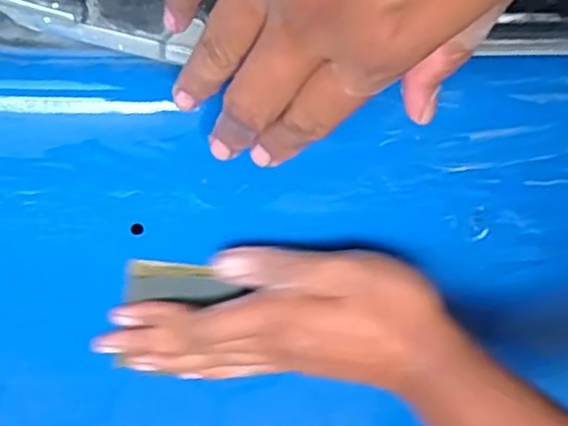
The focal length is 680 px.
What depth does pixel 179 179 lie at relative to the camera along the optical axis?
39.3 cm

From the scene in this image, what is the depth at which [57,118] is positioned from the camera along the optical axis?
1.214 feet

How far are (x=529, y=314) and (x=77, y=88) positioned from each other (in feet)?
1.16

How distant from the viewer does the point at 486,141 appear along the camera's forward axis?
417mm

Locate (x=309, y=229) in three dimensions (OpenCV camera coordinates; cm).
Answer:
(1.5, 1.1, 42.5)

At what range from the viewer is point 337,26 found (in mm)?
230

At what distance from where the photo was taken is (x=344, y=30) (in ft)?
0.75

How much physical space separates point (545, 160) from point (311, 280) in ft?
0.53

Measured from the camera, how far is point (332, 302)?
1.307 feet

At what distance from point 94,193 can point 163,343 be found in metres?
0.12

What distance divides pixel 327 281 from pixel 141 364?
0.16 m

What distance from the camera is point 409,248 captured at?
444 millimetres

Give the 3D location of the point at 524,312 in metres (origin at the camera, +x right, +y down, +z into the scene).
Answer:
(0.174, 0.074, 0.511)

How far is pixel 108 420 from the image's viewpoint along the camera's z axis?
785 mm

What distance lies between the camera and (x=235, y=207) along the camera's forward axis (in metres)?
0.41

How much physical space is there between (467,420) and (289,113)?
8.46 inches

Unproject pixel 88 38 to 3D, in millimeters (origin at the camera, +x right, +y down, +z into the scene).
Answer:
(-102, -90, 357)
